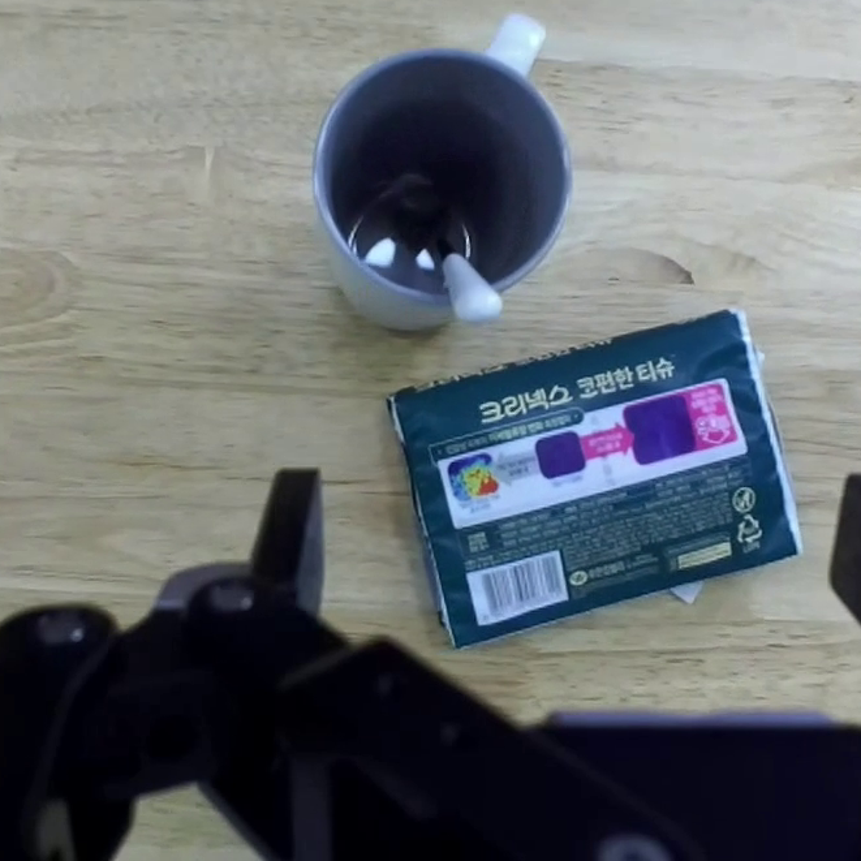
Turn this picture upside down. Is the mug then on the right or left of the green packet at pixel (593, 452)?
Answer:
right
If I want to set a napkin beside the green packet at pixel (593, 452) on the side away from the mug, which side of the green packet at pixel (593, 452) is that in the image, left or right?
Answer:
right
